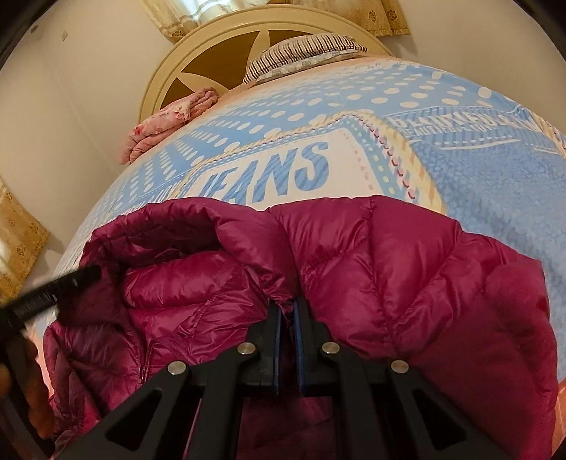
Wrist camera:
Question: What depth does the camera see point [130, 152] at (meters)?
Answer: ~0.995 metres.

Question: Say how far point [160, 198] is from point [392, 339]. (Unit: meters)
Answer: ~0.374 metres.

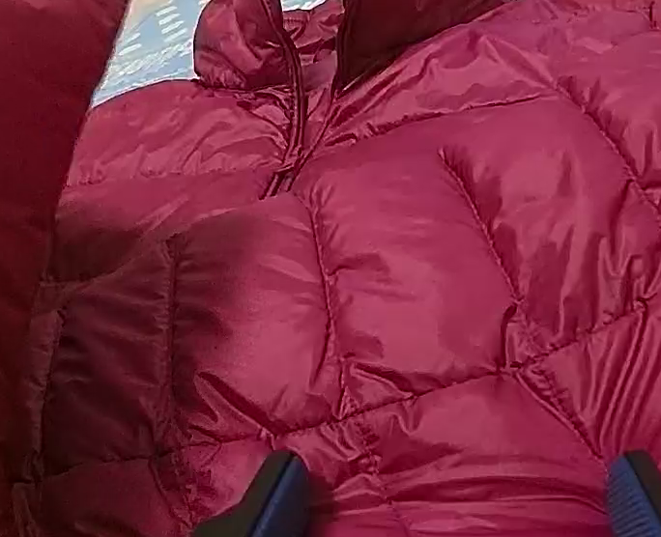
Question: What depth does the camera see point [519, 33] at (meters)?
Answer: ~0.233 metres.

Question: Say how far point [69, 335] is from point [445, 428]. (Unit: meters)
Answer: ~0.126 metres.

